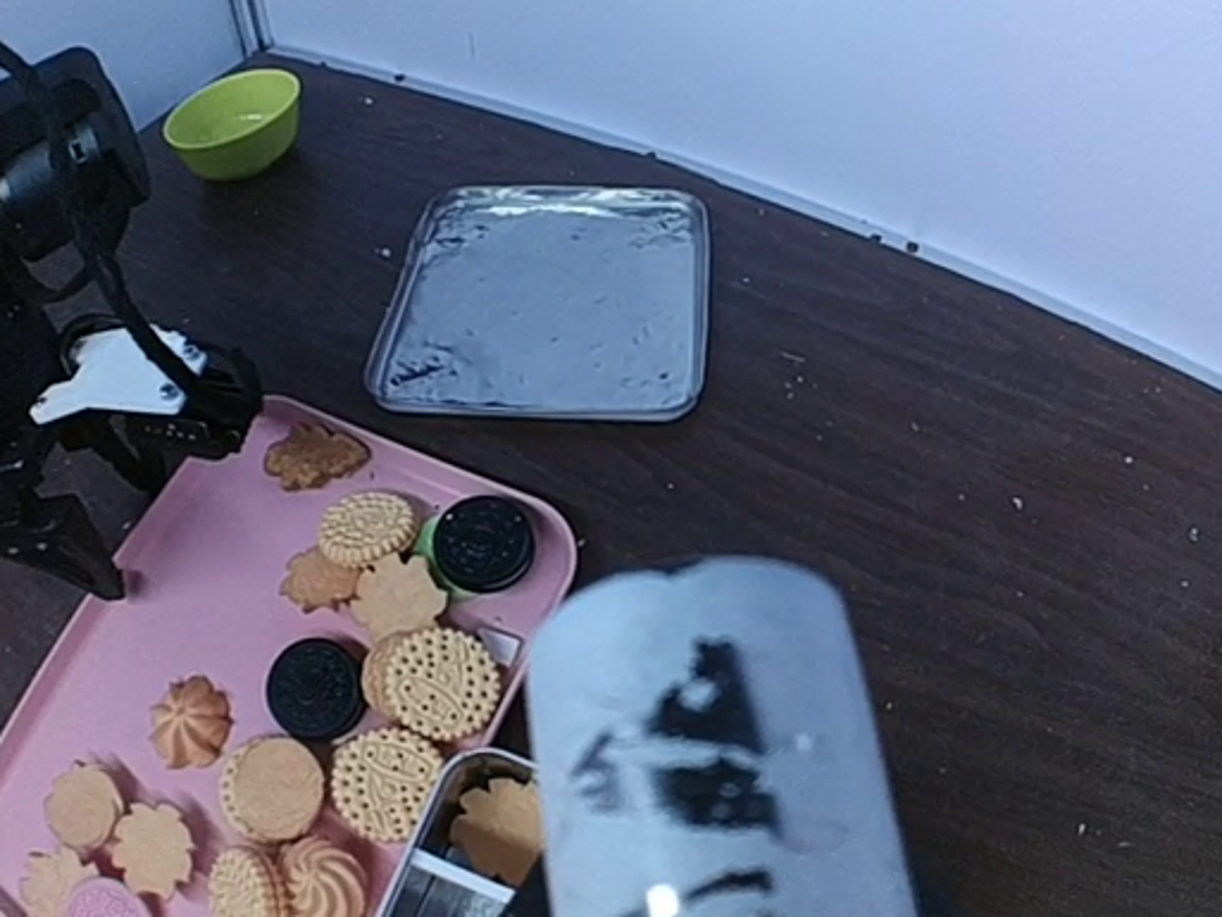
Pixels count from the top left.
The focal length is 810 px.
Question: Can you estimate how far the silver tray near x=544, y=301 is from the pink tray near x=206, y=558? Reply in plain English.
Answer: Straight-line distance, the pink tray near x=206, y=558 to the silver tray near x=544, y=301: 24.0 cm.

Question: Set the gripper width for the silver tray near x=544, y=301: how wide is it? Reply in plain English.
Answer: The silver tray near x=544, y=301 is roughly 18.9 cm across.

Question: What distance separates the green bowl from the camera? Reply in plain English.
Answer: In camera coordinates, the green bowl has a depth of 48.9 cm.

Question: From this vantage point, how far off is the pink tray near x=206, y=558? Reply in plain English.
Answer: From the viewpoint of this photo, the pink tray near x=206, y=558 is 34.0 cm away.

